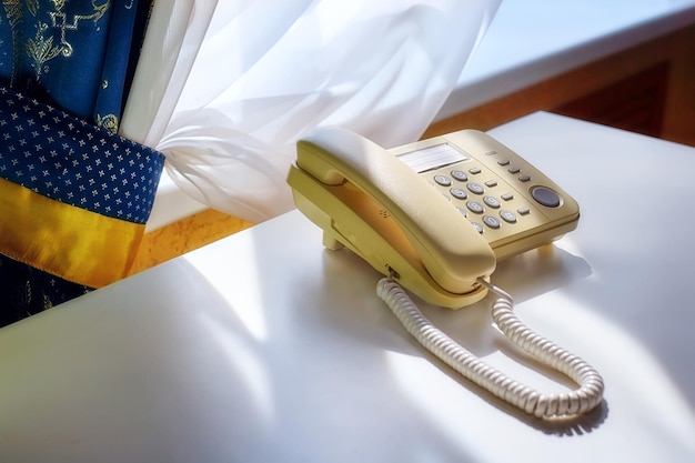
real length of the corded telephone at <443, 235> = 28.7 cm
deeper of the telephone keypad at <490, 199> and the white telephone cord at <494, 375> = the telephone keypad
3D dist the white telephone cord at <494, 375> to the telephone keypad at <490, 199> = 18.2 cm
the corded telephone at <443, 235> depth from viewpoint = 86.5 cm
